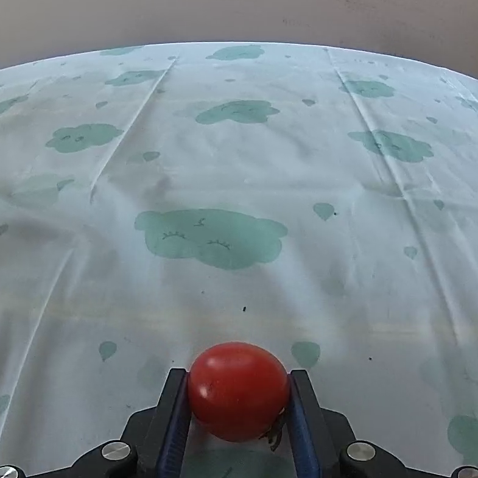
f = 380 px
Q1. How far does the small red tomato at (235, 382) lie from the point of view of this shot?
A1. ~4.0 in

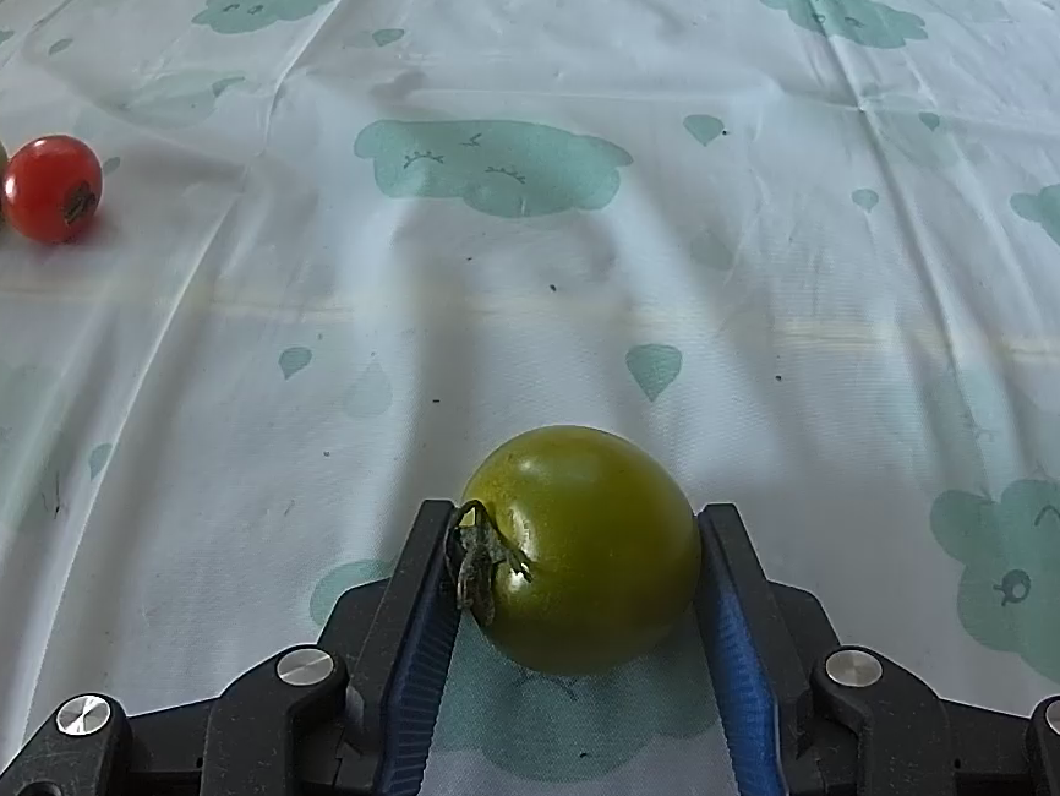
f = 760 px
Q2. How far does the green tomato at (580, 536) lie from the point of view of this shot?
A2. ~3.8 in

